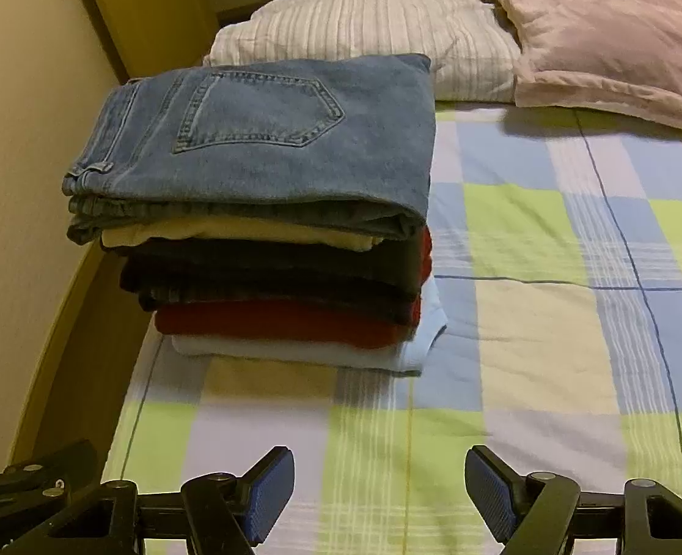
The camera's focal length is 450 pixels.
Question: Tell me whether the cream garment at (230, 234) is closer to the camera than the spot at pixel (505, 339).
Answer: Yes.

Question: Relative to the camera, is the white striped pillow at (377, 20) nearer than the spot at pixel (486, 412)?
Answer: No.

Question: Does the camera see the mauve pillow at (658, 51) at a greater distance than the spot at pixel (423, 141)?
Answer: Yes.

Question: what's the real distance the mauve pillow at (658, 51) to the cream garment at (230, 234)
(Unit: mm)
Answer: About 748 millimetres.

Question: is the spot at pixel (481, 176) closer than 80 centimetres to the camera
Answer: Yes.

